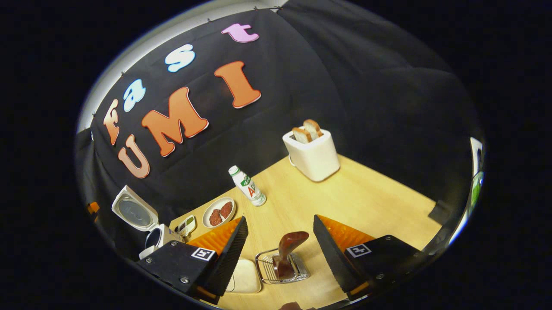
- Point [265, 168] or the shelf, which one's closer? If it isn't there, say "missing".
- missing
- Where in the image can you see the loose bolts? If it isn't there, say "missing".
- missing
- Give the 3D distance separating the bottle near [248, 186] and point [349, 242]. If it isn't there, say "missing".
- 415 millimetres
- Which has the larger distance to the camera, point [330, 97] or point [352, 222]?
- point [330, 97]
- Point to the toaster, then give the depth in millimeters. If it isn't there, say "missing".
- [311, 155], 399 millimetres
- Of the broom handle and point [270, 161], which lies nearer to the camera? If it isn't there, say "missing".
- missing
